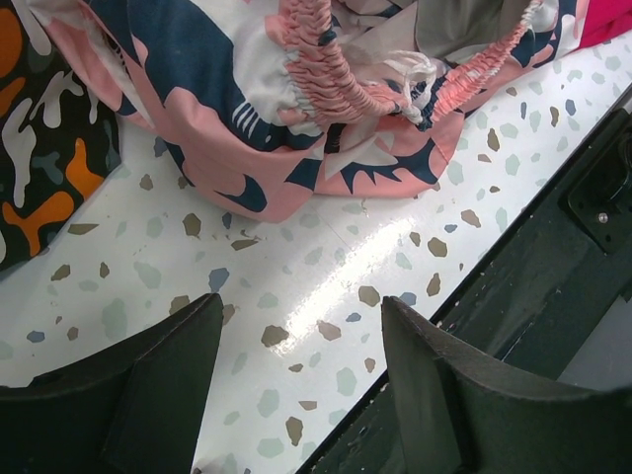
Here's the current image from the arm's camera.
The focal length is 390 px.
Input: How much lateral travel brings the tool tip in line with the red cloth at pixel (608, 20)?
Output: right by 28.0 cm
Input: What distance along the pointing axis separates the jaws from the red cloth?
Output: 31.1 cm
